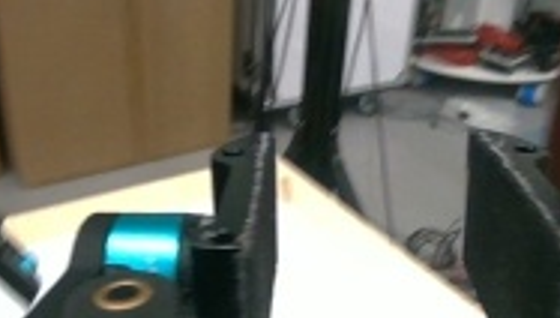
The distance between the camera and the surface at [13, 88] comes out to 199 cm.
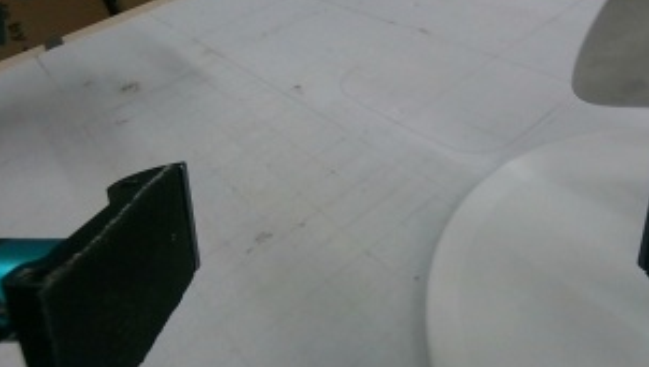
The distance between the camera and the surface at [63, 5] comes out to 178 cm.
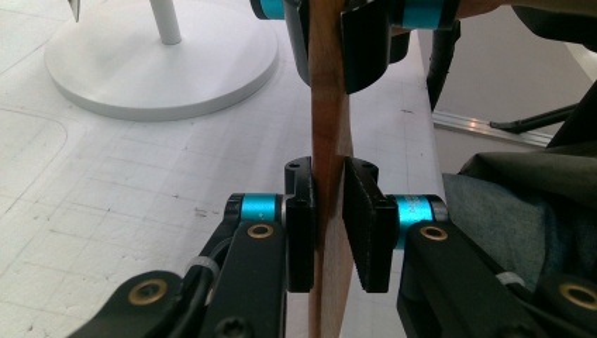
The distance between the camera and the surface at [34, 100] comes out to 24 cm.
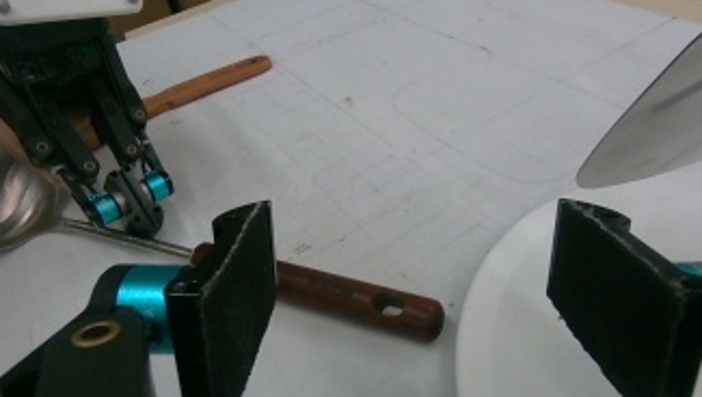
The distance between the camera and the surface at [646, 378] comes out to 7 cm.
